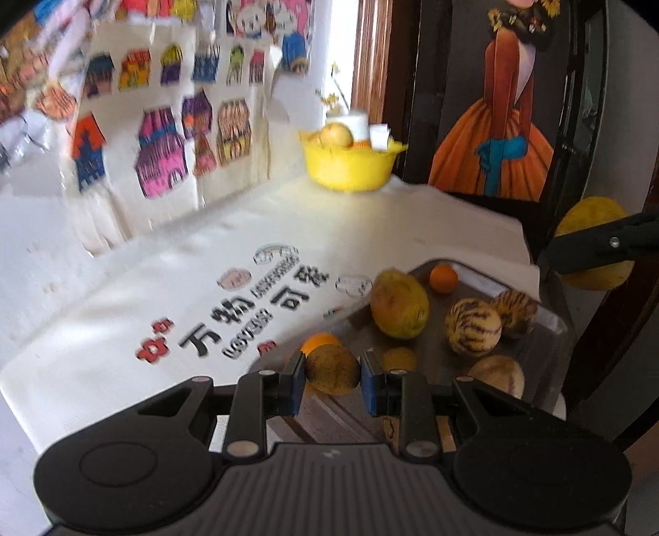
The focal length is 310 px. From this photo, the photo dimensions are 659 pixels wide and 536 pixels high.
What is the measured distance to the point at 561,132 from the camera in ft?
2.856

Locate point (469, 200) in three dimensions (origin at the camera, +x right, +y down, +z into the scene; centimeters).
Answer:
(49.0, -30.7, 98.6)

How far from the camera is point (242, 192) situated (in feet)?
1.614

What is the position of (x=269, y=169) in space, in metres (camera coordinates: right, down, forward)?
(-0.119, -0.223, 0.548)

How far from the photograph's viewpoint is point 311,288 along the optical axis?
32.7 cm

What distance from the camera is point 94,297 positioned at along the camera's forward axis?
27.1 cm

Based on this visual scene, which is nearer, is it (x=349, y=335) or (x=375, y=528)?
(x=375, y=528)

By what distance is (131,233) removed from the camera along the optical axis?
29.6 centimetres

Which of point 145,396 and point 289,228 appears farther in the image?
point 289,228

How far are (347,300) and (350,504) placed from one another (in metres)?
0.276

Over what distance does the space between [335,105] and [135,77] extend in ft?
1.353

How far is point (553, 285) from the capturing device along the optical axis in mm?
1355

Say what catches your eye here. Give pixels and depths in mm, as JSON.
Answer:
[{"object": "small round brown fruit", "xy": [332, 369], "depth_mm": 142}, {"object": "metal tray", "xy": [552, 330], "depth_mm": 280}, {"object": "yellow bowl", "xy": [350, 165], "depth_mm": 511}, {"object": "large yellow-green pear", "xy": [398, 303], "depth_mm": 249}]

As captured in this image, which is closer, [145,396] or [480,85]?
[145,396]

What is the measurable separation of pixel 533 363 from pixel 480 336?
3.43 inches

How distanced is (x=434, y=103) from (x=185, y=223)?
0.772m

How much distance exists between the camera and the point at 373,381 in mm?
108

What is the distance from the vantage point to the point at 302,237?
1.375ft
